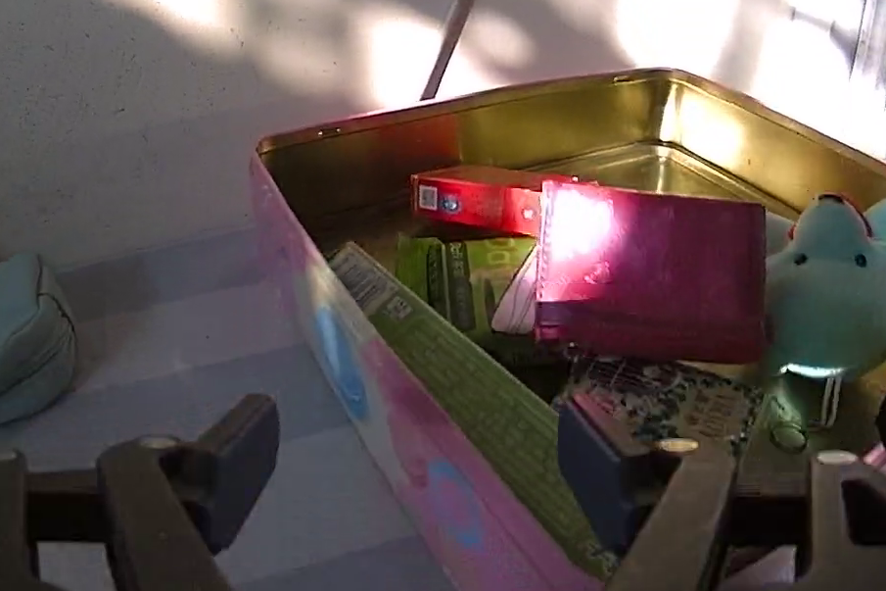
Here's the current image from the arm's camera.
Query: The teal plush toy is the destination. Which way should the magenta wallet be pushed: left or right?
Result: right
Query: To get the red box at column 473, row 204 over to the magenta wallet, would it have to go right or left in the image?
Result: right
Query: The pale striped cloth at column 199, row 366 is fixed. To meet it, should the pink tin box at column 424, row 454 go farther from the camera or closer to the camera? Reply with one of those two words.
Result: farther
